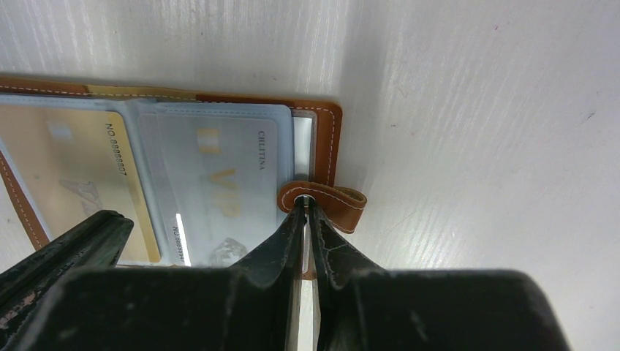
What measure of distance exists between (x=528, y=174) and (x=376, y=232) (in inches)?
2.86

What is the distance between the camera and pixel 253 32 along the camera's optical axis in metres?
0.112

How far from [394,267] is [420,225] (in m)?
0.032

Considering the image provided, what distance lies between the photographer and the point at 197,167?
0.135m

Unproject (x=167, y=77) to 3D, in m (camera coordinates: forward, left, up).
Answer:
(0.123, 0.055, 0.039)

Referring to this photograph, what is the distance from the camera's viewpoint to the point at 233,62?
118 mm

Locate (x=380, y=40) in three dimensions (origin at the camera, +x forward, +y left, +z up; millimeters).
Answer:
(112, -26, 48)

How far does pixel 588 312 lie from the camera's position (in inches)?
7.44

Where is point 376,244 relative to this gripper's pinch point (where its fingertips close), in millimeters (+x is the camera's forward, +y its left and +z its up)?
(16, -38, -19)

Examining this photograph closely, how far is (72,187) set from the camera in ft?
0.474

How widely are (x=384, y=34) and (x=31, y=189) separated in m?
0.171

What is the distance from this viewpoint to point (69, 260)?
0.367 ft

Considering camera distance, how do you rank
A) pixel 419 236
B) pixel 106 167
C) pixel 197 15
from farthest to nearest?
pixel 419 236 → pixel 106 167 → pixel 197 15

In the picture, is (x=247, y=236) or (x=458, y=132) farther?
(x=247, y=236)

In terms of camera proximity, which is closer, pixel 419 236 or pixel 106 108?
pixel 106 108

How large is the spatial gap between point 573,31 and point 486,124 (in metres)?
0.040

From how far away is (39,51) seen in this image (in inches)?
4.72

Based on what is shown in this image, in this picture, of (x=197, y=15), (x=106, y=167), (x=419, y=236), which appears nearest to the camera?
(x=197, y=15)

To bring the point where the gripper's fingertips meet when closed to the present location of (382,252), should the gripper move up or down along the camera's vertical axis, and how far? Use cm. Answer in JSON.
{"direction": "down", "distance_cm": 2.4}

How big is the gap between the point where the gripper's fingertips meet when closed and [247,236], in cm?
3.1

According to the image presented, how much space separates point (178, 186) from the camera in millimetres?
140

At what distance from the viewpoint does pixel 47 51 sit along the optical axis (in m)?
0.120

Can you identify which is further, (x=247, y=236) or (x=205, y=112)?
(x=247, y=236)

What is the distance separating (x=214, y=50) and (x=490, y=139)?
11.6 cm

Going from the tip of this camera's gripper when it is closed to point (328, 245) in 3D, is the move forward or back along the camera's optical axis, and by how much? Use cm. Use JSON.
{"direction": "back", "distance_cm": 5.5}

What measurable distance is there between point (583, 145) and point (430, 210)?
0.218ft

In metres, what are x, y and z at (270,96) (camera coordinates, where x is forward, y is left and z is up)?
(0.125, 0.015, 0.032)
